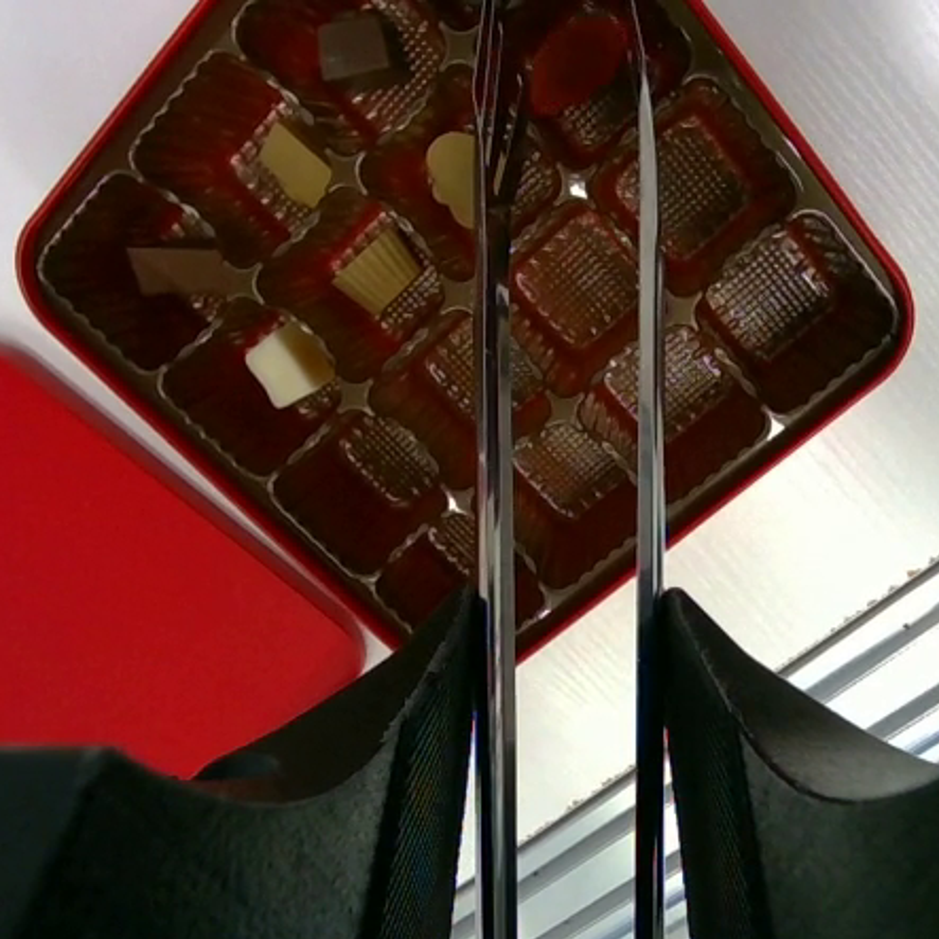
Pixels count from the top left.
how much do we shift the wrist sideways to center the fingers on the red lid at 92,609
Just about 19.1 cm to the left.
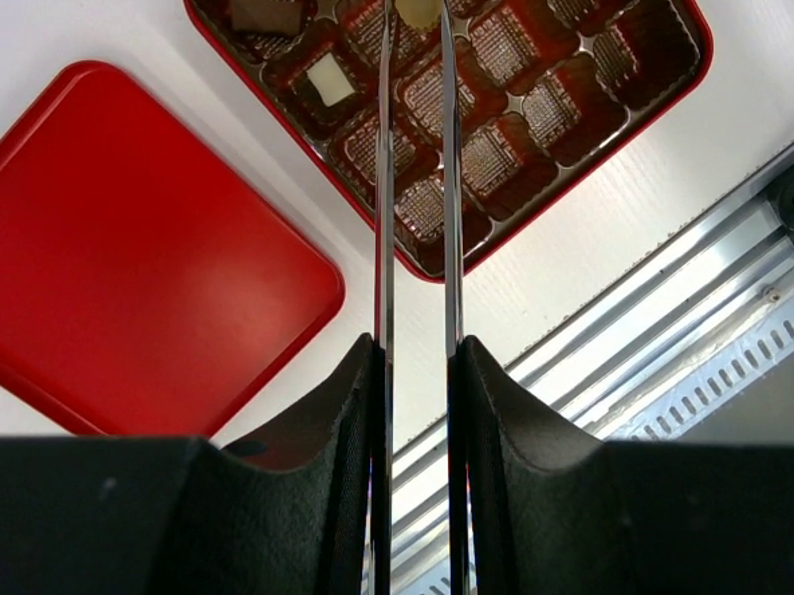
how much do we shift the wrist sideways to center the fingers on the tray at 577,52
Just about 7.4 cm to the right.
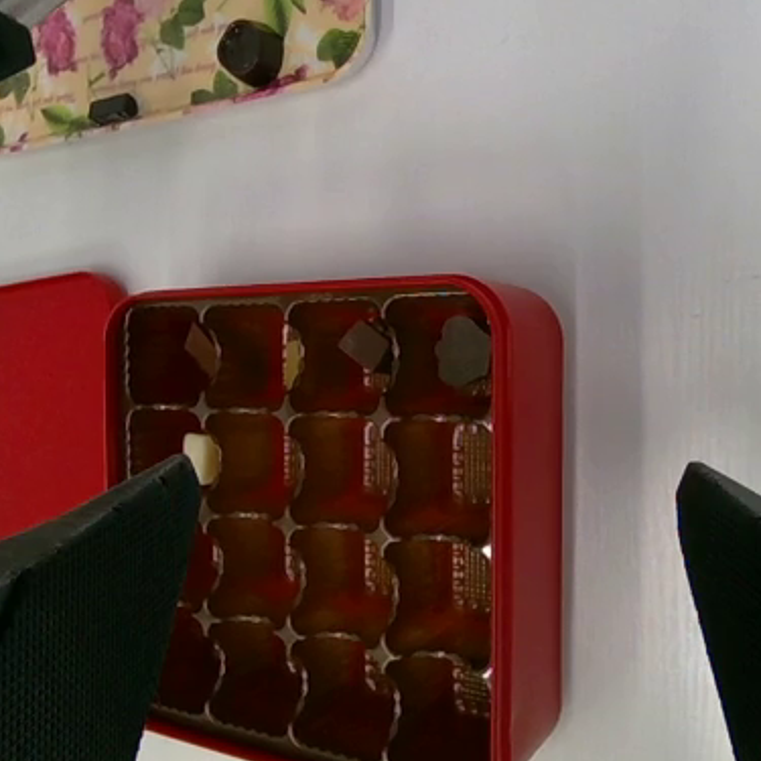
how much do we shift the wrist sideways to center the fingers on the red box at 25,406
Just about 23.9 cm to the left.
